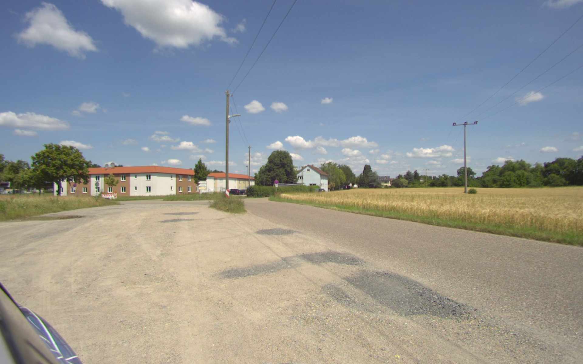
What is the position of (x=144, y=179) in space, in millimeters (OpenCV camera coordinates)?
(-33622, -264, 71705)

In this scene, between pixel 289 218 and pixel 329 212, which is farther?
pixel 329 212

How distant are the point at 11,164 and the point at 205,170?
38.1 metres

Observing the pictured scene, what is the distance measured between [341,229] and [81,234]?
917 centimetres

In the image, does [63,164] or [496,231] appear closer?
[496,231]

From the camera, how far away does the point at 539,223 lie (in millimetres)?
9170

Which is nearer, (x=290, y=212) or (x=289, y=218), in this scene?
(x=289, y=218)

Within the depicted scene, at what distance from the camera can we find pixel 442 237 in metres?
7.94

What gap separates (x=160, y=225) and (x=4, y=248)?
497cm

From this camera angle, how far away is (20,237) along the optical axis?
1027 cm

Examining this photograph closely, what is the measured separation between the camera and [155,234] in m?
10.2

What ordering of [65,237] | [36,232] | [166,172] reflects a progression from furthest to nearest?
[166,172], [36,232], [65,237]

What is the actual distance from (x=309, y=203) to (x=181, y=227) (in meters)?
13.1

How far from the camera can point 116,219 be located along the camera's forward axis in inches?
635

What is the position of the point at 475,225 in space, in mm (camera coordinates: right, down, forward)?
(5669, 1313, 9093)

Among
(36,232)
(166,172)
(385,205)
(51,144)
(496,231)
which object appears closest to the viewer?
(496,231)

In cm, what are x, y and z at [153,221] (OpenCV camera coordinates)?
(-633, 186, 1439)

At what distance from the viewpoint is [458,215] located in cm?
1163

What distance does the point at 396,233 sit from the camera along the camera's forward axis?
28.6ft

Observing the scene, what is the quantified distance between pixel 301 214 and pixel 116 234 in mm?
8115

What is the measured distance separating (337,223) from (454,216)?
457cm

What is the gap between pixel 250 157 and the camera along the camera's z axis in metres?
55.8

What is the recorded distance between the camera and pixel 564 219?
8430mm
